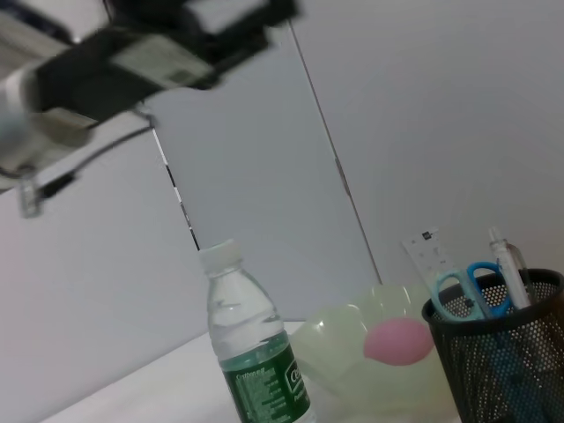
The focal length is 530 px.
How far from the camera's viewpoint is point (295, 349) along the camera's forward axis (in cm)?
52.5

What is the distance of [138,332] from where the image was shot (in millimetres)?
874

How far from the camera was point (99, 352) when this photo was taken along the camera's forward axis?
2.733 ft

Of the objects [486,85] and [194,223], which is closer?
[486,85]

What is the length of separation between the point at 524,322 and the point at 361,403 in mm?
204

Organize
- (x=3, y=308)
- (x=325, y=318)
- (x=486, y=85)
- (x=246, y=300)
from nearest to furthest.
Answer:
(x=246, y=300), (x=486, y=85), (x=325, y=318), (x=3, y=308)

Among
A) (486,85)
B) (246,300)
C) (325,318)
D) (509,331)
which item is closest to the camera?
(509,331)

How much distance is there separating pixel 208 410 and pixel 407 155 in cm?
35.0

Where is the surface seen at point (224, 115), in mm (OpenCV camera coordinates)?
(-94, -144, 786)

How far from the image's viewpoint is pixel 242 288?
0.423m

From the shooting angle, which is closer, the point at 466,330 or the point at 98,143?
the point at 466,330

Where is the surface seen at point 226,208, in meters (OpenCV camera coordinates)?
(-0.098, -0.007, 0.857)

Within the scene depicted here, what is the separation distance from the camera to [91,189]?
864 mm

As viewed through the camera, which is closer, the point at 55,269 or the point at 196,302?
the point at 55,269

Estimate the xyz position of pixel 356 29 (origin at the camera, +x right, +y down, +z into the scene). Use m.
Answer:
(0.073, -0.195, 0.570)

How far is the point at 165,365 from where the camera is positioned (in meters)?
0.825

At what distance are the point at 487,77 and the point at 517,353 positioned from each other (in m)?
0.281

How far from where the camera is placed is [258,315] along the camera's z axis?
0.420 metres

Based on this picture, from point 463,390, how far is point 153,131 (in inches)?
29.95

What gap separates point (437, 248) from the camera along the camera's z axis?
35.9cm

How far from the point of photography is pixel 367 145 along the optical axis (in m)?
0.604

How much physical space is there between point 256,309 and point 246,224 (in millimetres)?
417

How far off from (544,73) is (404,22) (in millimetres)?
144
